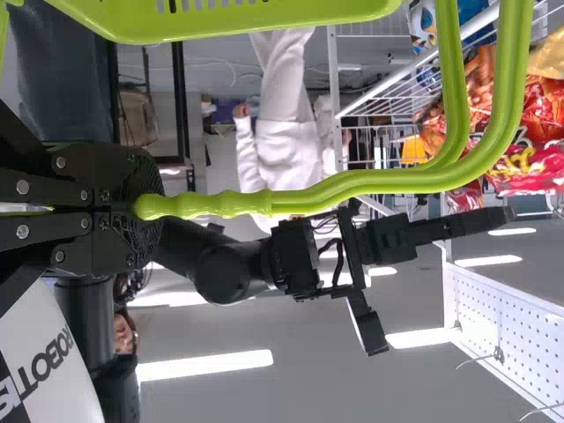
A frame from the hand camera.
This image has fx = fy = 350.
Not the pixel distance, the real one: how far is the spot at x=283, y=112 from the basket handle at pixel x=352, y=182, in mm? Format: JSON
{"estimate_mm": 1451}

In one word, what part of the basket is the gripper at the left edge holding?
Handle

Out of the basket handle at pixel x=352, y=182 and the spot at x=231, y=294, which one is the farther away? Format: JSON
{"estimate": "spot at x=231, y=294"}

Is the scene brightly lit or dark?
Brightly lit

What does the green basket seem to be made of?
It seems to be made of plastic.

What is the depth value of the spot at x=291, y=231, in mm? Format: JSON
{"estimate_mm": 403}

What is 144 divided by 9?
144 divided by 9 is 16.

